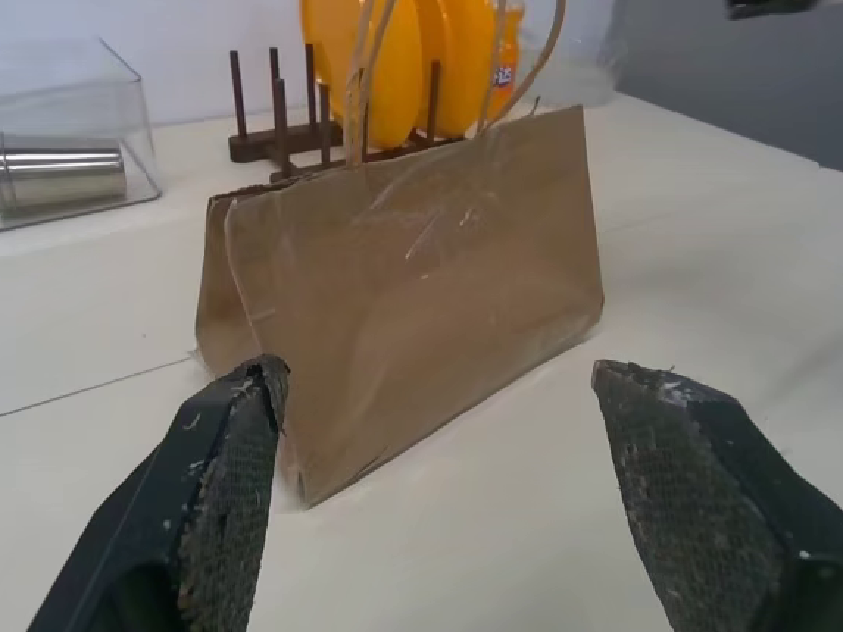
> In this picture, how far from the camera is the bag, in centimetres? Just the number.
26
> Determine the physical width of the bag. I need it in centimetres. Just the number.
13
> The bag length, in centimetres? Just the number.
22
